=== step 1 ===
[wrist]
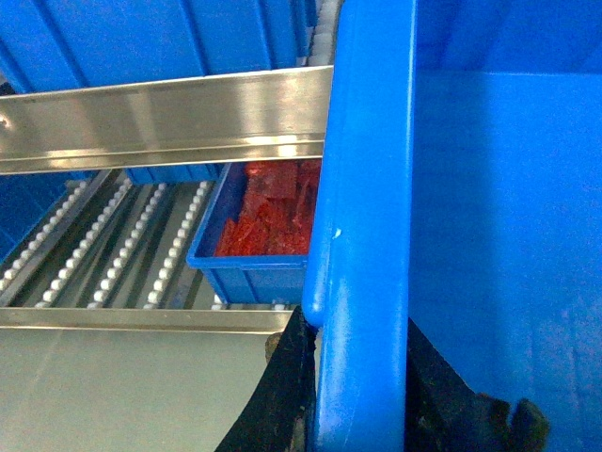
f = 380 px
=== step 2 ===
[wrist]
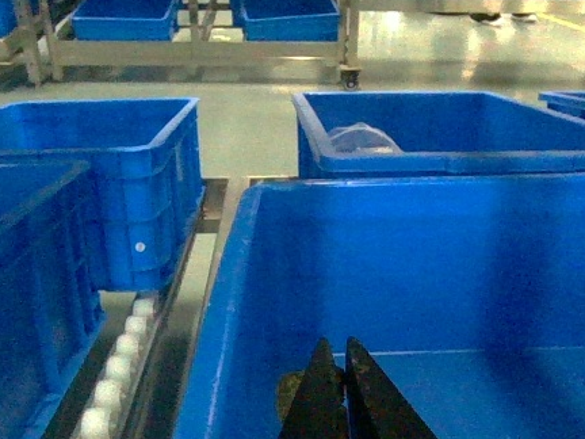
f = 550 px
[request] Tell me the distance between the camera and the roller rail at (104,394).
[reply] ~17.6 inches
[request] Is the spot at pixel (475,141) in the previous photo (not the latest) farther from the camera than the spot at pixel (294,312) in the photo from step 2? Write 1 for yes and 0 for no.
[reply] 0
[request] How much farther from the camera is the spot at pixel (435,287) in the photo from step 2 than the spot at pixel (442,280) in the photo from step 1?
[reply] 9.3 inches
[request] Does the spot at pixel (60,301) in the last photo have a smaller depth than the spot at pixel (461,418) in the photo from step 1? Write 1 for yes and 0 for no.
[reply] 0
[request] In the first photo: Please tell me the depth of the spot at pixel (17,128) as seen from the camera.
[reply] ~17.3 inches
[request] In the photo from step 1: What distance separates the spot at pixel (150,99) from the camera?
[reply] ~15.6 inches
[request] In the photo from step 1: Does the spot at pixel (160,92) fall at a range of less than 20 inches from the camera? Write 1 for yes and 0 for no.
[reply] 1
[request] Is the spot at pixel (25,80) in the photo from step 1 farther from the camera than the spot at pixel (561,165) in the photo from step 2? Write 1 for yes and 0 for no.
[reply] 0
